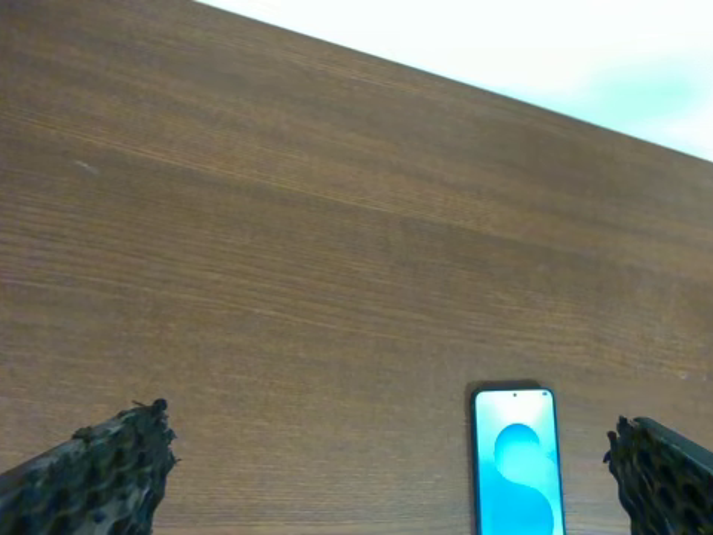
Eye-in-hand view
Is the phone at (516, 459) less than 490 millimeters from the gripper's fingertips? Yes.
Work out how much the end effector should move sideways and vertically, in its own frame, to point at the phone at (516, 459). 94 millimeters right / 240 millimeters down.
